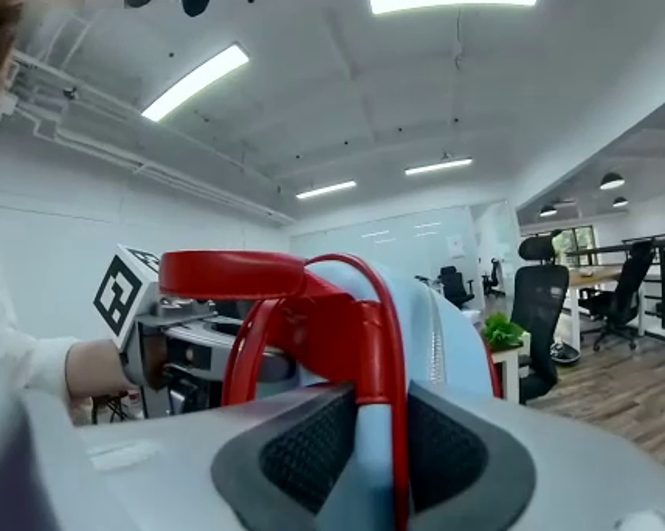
If I'm looking through this camera, how far away is the spot at pixel (419, 186)? Measure in feet. It's about 15.8 ft away.
For the log: distance between the spot at pixel (543, 166) and the spot at pixel (419, 186)? Measure in feet. About 8.5 ft apart.
Is the camera closer to the spot at pixel (543, 166) than to the spot at pixel (374, 208)? Reply YES or NO. YES.
